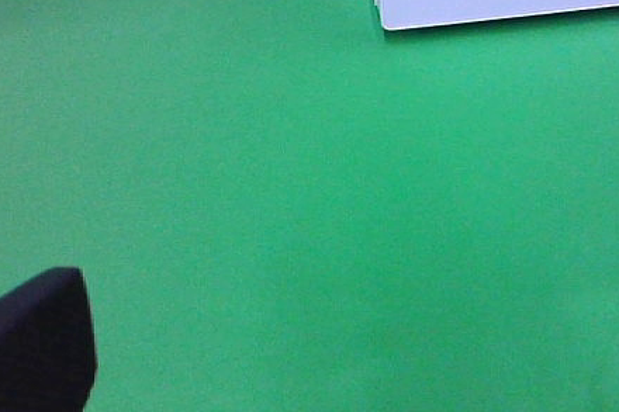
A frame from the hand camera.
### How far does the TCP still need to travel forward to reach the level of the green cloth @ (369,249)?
Along where the gripper points, the separation between its tips and the green cloth is 272 mm.

